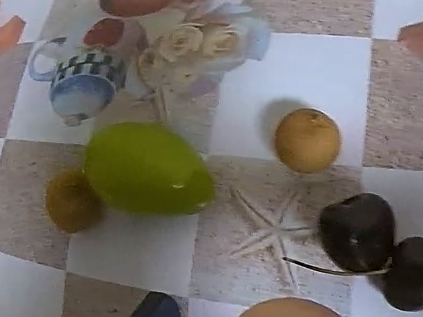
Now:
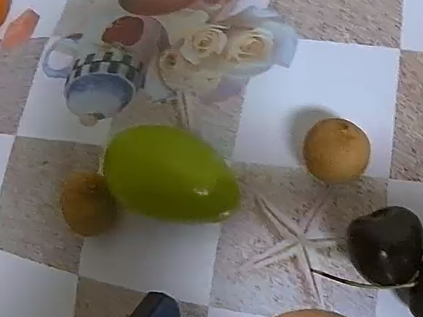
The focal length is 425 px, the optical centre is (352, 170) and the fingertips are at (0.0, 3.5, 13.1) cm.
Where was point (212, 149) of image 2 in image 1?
[188, 144]
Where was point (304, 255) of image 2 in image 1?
[280, 244]
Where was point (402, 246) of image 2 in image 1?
[373, 233]
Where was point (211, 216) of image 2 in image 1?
[189, 209]
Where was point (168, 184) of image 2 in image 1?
[146, 179]
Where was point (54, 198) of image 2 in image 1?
[43, 198]
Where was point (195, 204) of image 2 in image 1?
[173, 198]
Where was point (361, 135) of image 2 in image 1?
[331, 124]
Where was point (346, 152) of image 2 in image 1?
[315, 142]
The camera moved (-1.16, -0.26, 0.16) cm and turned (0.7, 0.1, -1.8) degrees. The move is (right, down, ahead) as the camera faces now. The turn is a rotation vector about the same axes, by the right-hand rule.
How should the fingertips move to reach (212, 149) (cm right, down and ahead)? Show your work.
Match in image 1: (188, 144)
Lens distortion: too large to triangulate
Depth ≈ 15.6 cm
Right of the camera ≈ -5.3 cm
Down from the camera ≈ -0.8 cm
From the fingertips = (right, down, depth) − fingertips = (-5.3, -0.8, 15.6) − (0.0, 3.5, 13.1) = (-5.3, -4.3, 2.5) cm
If I closed now, would that point be between the fingertips? no
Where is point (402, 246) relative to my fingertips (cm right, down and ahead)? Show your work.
Match in image 1: (373, 233)
Lens distortion: small
Corrected for the turn = (373, 233) rotated by (-0.7, -0.1, 1.8) degrees = (370, 239)
Shift in x = 370 − 402 = -32 px
Pixels from centre = 370 − 352 = 18 px
Depth = (focal length × move right − pixels from centre × move ahead) / shift = (425 × (-1.16) − 18 × 0.16) / (-32) = (-493 − 2.88) / (-32) = -495.88 / (-32) = 15.5 cm
Right of the camera = (x − centre x) × depth / focal length = (402 − 352) × 15.5 / 425 = 1.8 cm
Down from the camera = (y − centre y) × depth / focal length = (246 − 170) × 15.5 / 425 = 2.8 cm
From the fingertips = (right, down, depth) − fingertips = (1.8, 2.8, 15.5) − (0.0, 3.5, 13.1) = (1.8, -0.7, 2.4) cm
If I closed now, would that point be between the fingertips? no
